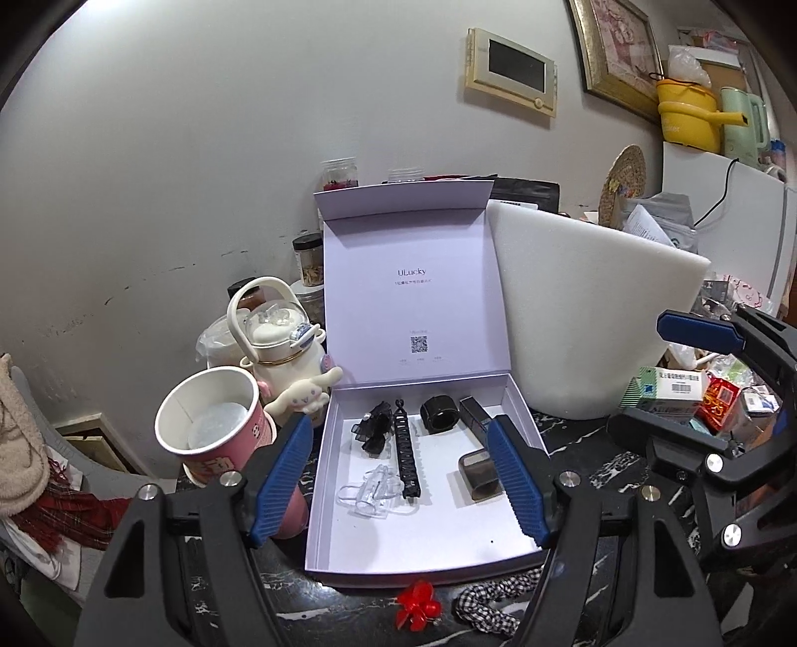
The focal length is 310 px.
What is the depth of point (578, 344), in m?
0.309
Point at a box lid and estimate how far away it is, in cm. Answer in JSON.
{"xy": [413, 297], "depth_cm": 37.0}
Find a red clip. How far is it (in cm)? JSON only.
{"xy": [413, 598], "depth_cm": 18.2}
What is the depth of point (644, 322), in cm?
25.7
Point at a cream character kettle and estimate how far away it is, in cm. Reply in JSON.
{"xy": [278, 340], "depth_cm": 30.6}
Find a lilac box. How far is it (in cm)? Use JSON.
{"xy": [416, 322], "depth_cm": 36.7}
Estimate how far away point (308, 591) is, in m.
0.203
